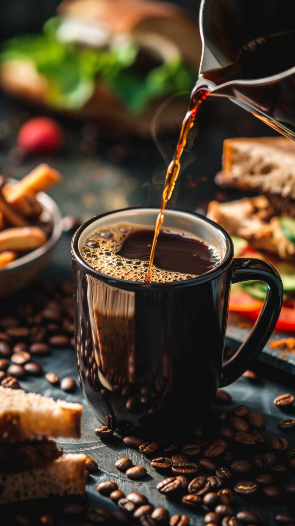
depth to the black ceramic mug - 42.6 centimeters.
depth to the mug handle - 46.7 centimeters.
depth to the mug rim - 41.6 centimeters.
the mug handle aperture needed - 3.1 centimeters.
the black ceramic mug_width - 9.9 centimeters.
